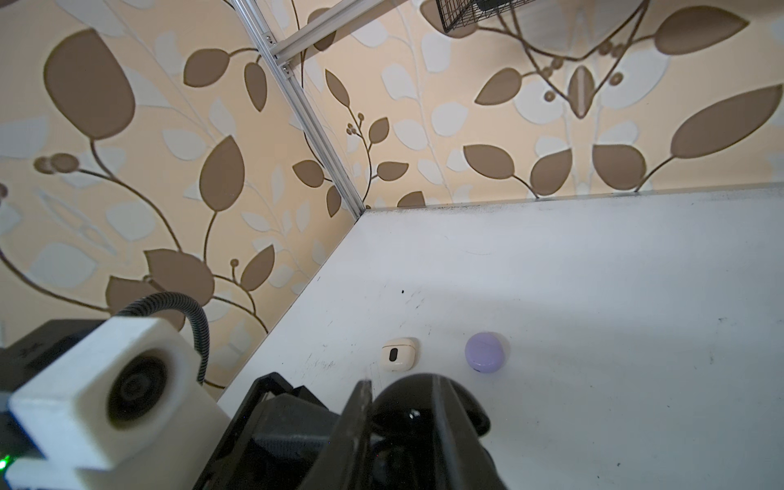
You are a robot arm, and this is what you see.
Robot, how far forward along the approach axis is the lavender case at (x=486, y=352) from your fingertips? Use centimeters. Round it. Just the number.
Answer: 19
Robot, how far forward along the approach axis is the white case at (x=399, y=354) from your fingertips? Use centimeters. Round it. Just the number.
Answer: 22
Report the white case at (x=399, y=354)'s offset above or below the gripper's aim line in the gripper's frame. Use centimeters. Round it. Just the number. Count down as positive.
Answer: +23
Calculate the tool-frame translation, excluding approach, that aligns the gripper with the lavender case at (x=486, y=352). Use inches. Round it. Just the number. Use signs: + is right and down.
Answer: (+4, +8)
